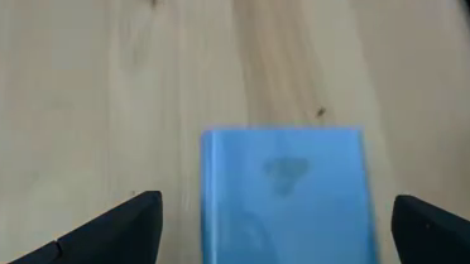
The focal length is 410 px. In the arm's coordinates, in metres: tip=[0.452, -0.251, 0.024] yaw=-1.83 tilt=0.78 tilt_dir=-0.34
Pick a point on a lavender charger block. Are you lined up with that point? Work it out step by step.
Lavender charger block: pixel (293, 239)
Where the gripper would land, going straight down: (275, 210)
Gap right in the picture ≈ 0.003 m
Gap up in the picture ≈ -0.008 m
Picture right, in the arm's axes = (cos(yaw), sin(yaw)) = (cos(-1.83), sin(-1.83)) = (-0.256, -0.967)
Picture up, in the arm's axes = (-sin(yaw), cos(yaw)) = (0.967, -0.256)
Move = gap right × picture right + gap up × picture up = 0.003 × (-0.256, -0.967) + (-0.008) × (0.967, -0.256) = (-0.009, -0.001) m
New position = tip + move = (0.452, -0.251) + (-0.009, -0.001) = (0.443, -0.252) m
Distance to move = √((-0.009)² + (-0.001)²) = 0.009 m
Lined up (within 0.02 m)? 0.009 < 0.02, so yes
